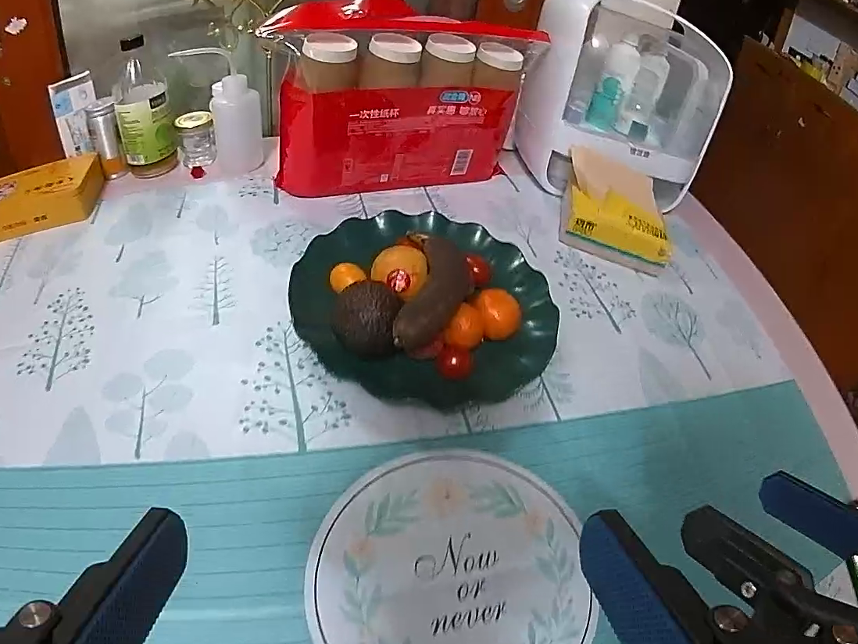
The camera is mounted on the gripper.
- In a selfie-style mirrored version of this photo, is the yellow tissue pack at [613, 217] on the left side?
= yes
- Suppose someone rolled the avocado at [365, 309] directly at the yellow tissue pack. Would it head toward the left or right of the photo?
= right
